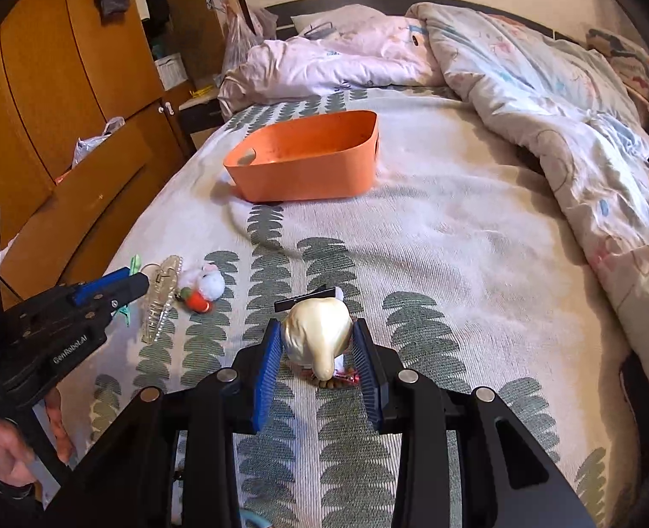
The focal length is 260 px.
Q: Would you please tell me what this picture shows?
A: It shows a gripper reaching over a bed where some small accessories and an open container have been laid out.
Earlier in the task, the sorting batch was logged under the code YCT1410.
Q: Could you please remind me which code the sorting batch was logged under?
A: It was YCT1410.
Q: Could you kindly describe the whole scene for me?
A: This is a bedroom with a bed covered by a pale sheet with a green leaf pattern, and a rumpled light-coloured quilt lies towards the back and right. An orange container and several small items rest on the sheet, with black gripper jaws with blue tips in the foreground. Wooden furniture stands on the left, and part of a person's hand is visible at the lower left.
Q: Give me the depth of the spot at pixel (x=531, y=238). No need to be exact.
A: 22 centimeters
Q: Find the depth of the spot at pixel (x=365, y=364). No need to be exact.
A: 9 centimeters
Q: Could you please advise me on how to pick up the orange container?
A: Grip one of its side walls near the rim and lift it gently while keeping it level.
Q: Say the depth of the spot at pixel (x=362, y=150). No need to be exact.
A: 25 centimeters
Q: Which sits closer to the camera, the spot at pixel (x=349, y=329) or the spot at pixel (x=194, y=230), in this frame?
A: the spot at pixel (x=349, y=329)
